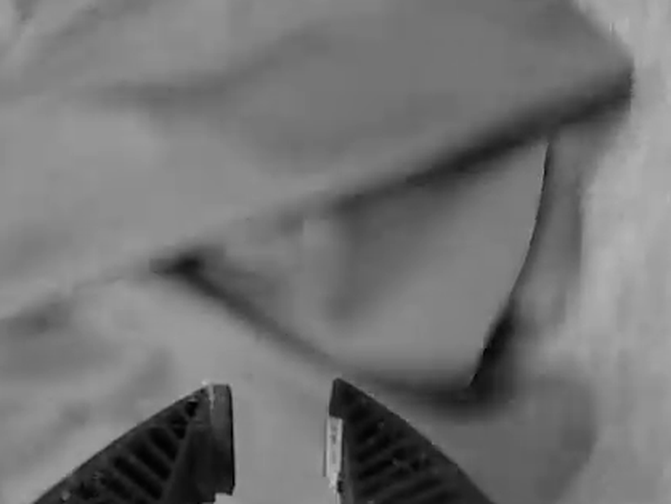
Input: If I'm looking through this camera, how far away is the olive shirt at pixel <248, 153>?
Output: Maybe 227 mm.
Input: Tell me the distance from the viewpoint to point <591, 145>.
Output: Roughly 234 mm.
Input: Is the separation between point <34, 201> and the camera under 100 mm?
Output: No
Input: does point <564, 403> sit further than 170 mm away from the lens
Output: Yes
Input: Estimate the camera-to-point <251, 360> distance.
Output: Estimated at 239 mm.
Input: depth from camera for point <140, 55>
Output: I'd say 229 mm.
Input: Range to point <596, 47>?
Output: I'd say 229 mm.
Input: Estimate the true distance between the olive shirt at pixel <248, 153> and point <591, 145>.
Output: That's roughly 105 mm.
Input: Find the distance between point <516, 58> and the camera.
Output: It's 228 mm away.
